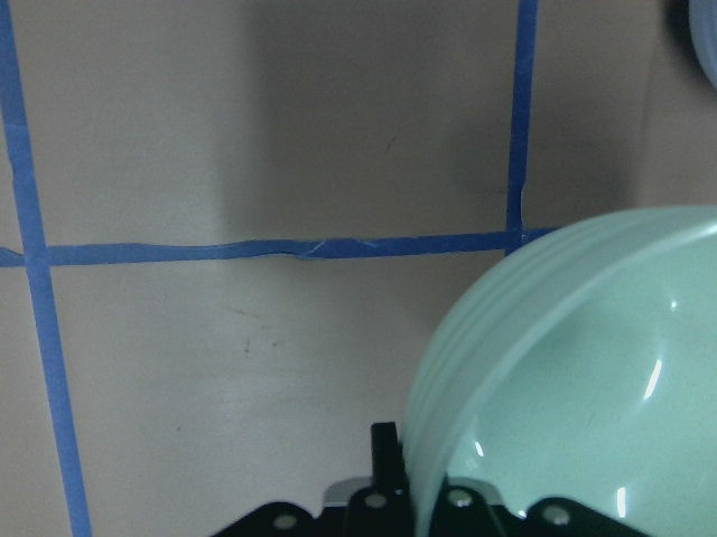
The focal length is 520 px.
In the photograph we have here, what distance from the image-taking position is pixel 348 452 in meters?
0.301

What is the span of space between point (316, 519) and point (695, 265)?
0.129 m

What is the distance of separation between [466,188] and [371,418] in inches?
5.50

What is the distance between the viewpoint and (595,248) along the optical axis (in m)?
0.130

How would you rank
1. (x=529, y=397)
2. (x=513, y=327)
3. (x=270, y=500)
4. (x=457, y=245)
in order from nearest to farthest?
(x=513, y=327)
(x=529, y=397)
(x=457, y=245)
(x=270, y=500)

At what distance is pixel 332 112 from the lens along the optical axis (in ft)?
0.828

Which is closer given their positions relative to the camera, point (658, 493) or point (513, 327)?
point (513, 327)

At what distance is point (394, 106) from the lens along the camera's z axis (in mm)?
257

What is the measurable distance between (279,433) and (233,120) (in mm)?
169

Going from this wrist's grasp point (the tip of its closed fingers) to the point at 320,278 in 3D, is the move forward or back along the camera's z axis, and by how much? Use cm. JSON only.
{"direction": "forward", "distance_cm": 11.1}

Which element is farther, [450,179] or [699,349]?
[450,179]

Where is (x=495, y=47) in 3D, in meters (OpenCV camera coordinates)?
(0.067, -0.111, 0.258)

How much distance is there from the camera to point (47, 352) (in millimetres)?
258

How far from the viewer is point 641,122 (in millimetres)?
280

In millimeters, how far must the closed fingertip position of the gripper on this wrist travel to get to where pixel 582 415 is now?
61

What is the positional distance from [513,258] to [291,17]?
161 millimetres

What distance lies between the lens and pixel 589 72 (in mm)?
269

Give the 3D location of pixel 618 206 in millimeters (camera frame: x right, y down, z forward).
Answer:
(145, -36, 292)

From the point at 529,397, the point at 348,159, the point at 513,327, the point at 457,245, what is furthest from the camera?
the point at 457,245

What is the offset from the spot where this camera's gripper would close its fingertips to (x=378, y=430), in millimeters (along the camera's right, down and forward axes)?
(-8, -10, -7)

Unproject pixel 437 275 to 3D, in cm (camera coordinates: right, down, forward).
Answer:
(4.1, 0.3, 28.2)

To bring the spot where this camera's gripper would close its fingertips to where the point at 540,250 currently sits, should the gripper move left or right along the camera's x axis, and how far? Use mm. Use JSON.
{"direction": "right", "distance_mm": 38}

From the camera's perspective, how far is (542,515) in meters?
0.105

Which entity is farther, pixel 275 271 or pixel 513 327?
pixel 275 271

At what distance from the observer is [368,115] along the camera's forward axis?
0.839 feet

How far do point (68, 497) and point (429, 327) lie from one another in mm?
216

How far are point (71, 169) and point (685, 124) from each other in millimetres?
316
